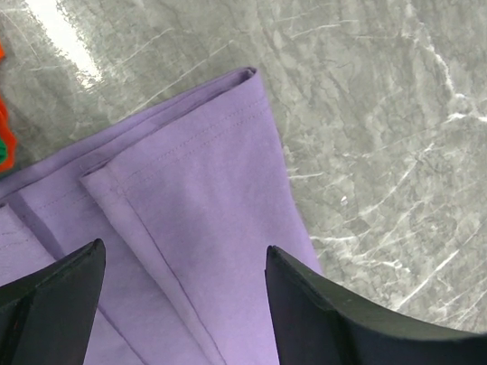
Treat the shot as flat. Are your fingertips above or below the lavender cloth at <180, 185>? below
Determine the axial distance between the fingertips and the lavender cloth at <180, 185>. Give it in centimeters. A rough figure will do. 6
